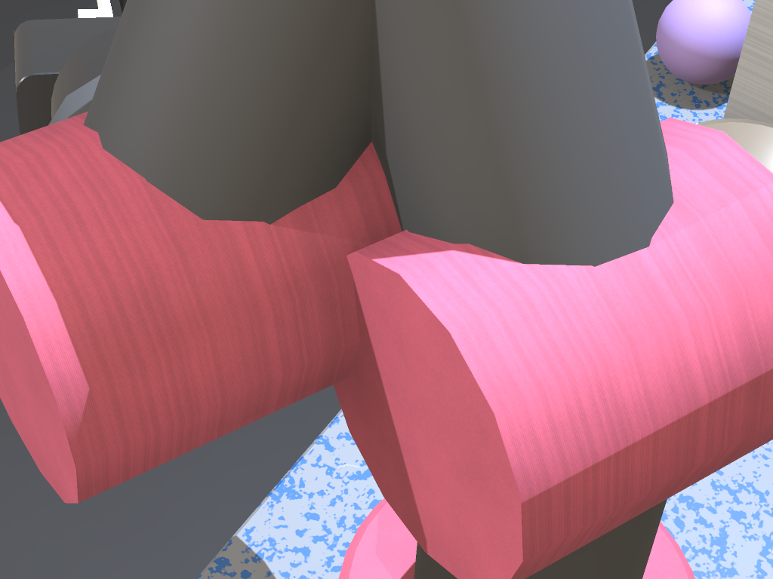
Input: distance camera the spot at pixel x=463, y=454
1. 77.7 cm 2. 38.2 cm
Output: 2.
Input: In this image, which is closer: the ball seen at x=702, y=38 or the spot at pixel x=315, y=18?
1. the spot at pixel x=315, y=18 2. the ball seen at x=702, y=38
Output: 1.
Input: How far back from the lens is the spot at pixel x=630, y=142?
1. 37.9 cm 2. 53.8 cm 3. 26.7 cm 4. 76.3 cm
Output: 1.
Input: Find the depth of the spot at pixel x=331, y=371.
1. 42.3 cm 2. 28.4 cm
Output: 1.
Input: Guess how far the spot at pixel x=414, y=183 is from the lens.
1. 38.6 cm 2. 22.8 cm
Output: 1.
